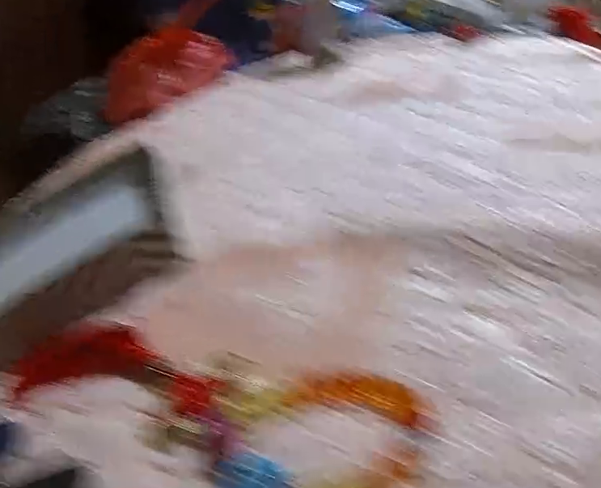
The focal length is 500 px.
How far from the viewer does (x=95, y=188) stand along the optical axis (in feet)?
1.545

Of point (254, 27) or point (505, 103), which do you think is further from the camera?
point (254, 27)

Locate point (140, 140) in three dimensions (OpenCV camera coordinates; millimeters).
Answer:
(-219, -149, 648)

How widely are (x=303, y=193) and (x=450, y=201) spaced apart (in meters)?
0.101

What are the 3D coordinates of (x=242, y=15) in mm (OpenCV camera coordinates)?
(-137, -465, 932)

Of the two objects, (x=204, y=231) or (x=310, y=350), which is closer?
(x=310, y=350)

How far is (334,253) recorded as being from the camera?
25.8 centimetres

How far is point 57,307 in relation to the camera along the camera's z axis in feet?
0.892

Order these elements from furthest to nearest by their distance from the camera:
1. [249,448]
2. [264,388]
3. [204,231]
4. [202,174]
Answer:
[202,174] > [204,231] > [264,388] > [249,448]

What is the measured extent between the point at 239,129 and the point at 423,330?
403mm

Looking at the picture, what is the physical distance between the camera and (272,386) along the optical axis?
0.608 feet

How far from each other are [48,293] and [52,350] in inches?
1.42

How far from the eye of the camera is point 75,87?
103.4 centimetres

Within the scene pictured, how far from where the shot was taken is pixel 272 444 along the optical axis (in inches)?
6.35

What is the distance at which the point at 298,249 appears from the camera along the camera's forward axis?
27.1 cm

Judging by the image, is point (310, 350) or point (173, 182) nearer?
point (310, 350)

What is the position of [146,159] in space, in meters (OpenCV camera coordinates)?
(-0.129, -0.075, 0.403)

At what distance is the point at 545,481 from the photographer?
12.0 cm

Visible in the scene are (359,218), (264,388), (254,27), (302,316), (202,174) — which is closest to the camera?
(264,388)

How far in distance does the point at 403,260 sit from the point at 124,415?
14.6cm

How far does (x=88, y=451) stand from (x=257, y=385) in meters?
0.080

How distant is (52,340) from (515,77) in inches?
20.78

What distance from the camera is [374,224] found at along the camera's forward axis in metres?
0.275
